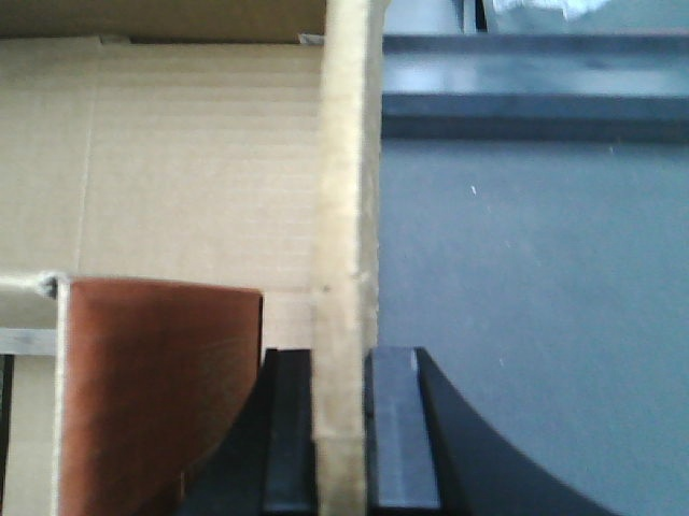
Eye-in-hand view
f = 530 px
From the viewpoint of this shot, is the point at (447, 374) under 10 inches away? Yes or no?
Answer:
no
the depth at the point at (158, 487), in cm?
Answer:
The point at (158, 487) sits about 13.7 centimetres away.
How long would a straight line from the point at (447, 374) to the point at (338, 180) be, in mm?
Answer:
Roughly 489 millimetres in a straight line.
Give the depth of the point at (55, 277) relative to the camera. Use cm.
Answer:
Its depth is about 10.7 centimetres.
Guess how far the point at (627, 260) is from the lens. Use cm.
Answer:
It's 60.8 centimetres away.
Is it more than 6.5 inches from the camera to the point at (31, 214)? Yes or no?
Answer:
yes
